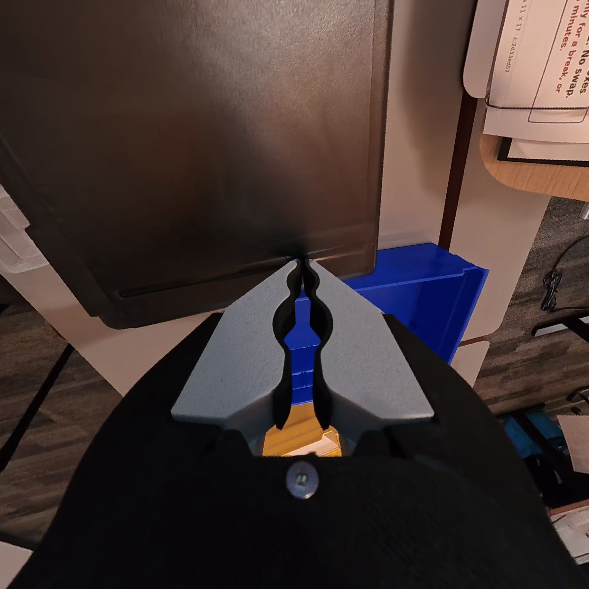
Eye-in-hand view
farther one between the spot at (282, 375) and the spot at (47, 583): the spot at (282, 375)
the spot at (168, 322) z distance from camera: 43.4 cm
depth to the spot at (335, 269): 16.1 cm
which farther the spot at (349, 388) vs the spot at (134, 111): the spot at (134, 111)
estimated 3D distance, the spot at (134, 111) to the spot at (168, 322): 37.4 cm
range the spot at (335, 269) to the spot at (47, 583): 14.5 cm
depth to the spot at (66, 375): 144.4 cm
